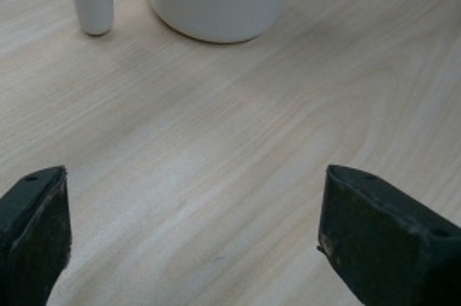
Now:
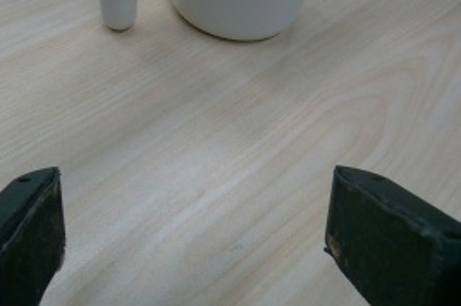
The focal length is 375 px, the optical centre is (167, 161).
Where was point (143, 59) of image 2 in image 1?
[122, 64]
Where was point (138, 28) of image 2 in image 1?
[116, 32]
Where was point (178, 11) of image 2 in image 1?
[156, 13]
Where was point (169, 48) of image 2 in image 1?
[148, 53]
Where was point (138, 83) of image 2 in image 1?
[116, 90]
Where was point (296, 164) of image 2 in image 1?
[279, 169]
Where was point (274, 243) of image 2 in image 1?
[257, 253]
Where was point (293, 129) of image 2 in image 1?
[275, 134]
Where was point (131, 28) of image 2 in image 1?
[109, 32]
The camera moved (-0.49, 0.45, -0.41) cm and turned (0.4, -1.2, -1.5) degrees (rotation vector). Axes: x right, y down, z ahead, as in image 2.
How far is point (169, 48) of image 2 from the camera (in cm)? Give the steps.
In image 1: (148, 53)
Lens distortion: small
Without the rotation = (148, 53) rotated by (-0.4, 1.2, 1.5) degrees = (159, 56)
Parallax in x = 159 - 169 = -10 px
Pixels from centre = 159 - 167 = -8 px
Depth = (focal length * move right - pixels from centre * move ahead) / parallax = (375 * (-0.49) - (-8) * (-0.41)) / (-10) = (-183.75 - 3.28) / (-10) = -187.03 / (-10) = 18.7 cm
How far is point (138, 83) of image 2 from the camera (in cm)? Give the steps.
In image 1: (116, 90)
Lens distortion: small
Without the rotation = (116, 90) rotated by (-0.4, 1.2, 1.5) degrees = (126, 92)
Parallax in x = 126 - 138 = -12 px
Pixels from centre = 126 - 167 = -41 px
Depth = (focal length * move right - pixels from centre * move ahead) / parallax = (375 * (-0.49) - (-41) * (-0.41)) / (-12) = (-183.75 - 16.81) / (-12) = -200.56 / (-12) = 16.7 cm
